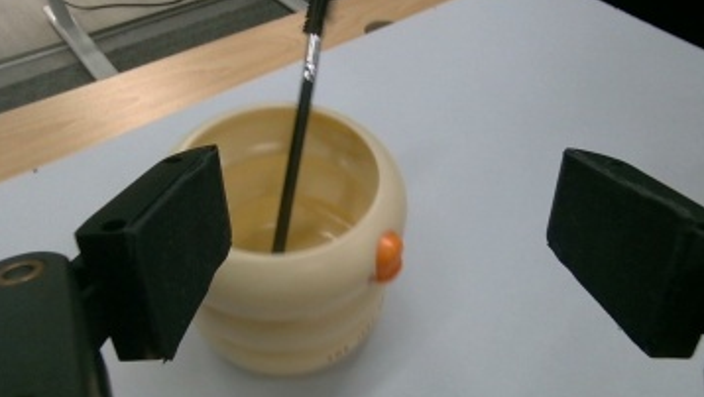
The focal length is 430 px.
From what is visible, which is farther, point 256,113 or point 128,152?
point 128,152

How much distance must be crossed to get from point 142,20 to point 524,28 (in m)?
1.592

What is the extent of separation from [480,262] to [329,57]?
23.5 centimetres

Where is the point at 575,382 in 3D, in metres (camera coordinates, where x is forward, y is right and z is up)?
(0.219, 0.119, -0.098)

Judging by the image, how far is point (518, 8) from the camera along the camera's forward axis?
48.6 centimetres

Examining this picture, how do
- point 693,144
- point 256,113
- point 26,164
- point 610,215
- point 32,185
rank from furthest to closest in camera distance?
point 693,144, point 26,164, point 32,185, point 256,113, point 610,215

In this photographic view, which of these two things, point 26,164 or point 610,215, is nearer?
point 610,215

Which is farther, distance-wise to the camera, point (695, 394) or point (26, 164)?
point (26, 164)

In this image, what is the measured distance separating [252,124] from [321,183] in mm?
48

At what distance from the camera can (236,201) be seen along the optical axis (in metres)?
0.216

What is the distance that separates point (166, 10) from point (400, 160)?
1714 millimetres

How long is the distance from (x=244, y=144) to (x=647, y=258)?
0.544 feet

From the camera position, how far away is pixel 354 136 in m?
0.187

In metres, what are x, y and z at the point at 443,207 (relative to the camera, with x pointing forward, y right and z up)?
(0.290, 0.063, -0.006)

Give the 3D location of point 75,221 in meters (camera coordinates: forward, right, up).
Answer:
(0.262, -0.167, -0.014)

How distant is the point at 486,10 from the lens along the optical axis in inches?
18.73

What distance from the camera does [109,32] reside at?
1.560 m

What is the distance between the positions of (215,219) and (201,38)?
1.691m

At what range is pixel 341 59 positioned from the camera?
15.49 inches

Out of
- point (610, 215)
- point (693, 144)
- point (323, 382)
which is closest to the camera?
point (610, 215)

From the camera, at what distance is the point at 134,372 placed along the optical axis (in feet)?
0.685

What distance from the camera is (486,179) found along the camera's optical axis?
30.9cm

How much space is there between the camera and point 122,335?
0.073 m
